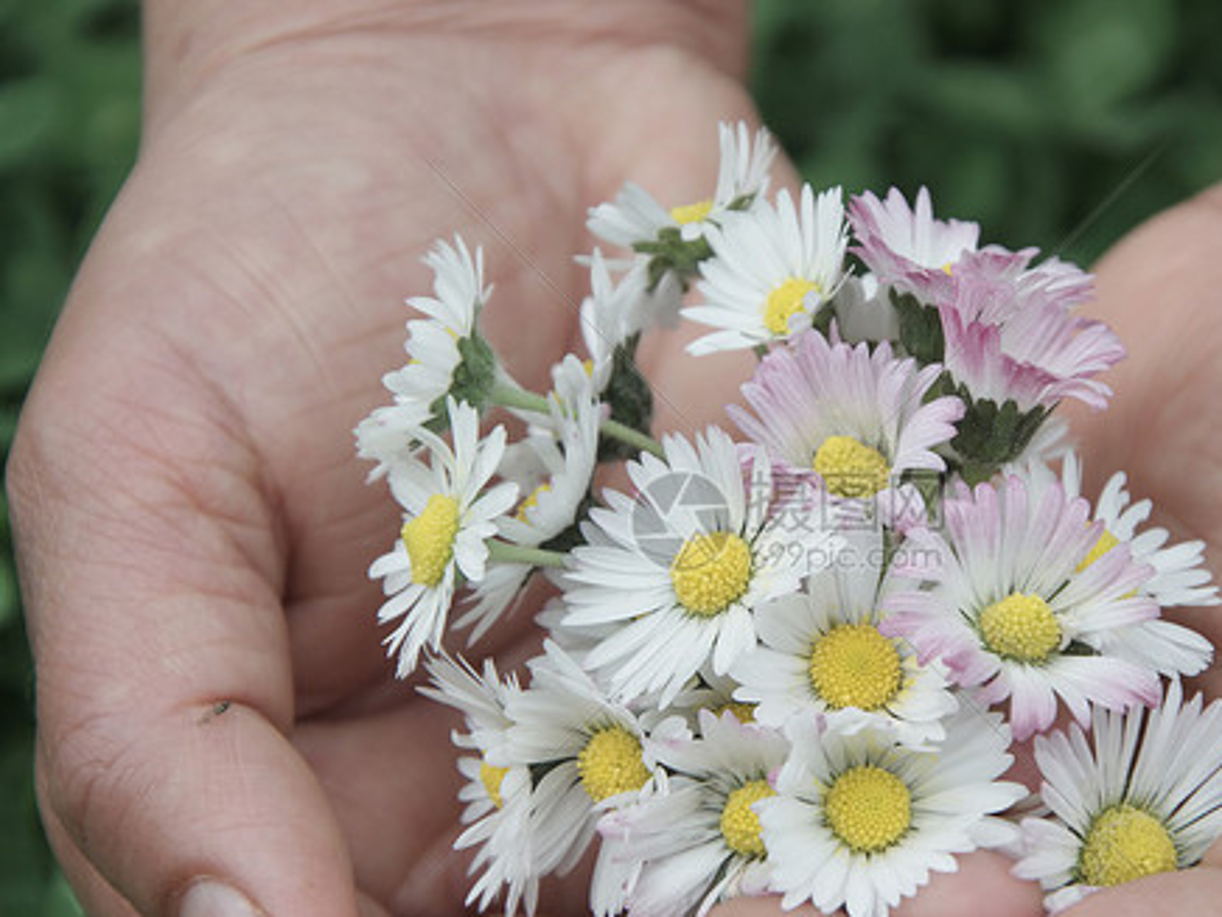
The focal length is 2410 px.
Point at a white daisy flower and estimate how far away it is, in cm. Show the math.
Location: (688, 565)
Opposite edges: (589, 666), (769, 461)
Size in pixels = √((769 - 589)² + (666 - 461)²) = 273 px
Actual size ≈ 2.5 cm
Distance from the camera = focal length × actual size / size in pixels = 2410 × 2.5 / 273 = 22.1 cm
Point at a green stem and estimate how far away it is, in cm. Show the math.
Location: (545, 410)
Opposite edges: (494, 391), (665, 455)
Size in pixels = √((665 - 494)² + (455 - 391)²) = 183 px
Actual size ≈ 1.8 cm
Distance from the camera = focal length × actual size / size in pixels = 2410 × 1.8 / 183 = 23.7 cm
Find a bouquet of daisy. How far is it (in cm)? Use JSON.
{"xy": [794, 573], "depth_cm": 21.5}
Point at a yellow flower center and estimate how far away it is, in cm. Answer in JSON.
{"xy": [1125, 848], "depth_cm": 22.0}
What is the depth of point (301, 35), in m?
0.30
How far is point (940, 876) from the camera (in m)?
0.21
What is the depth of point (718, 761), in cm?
21.8
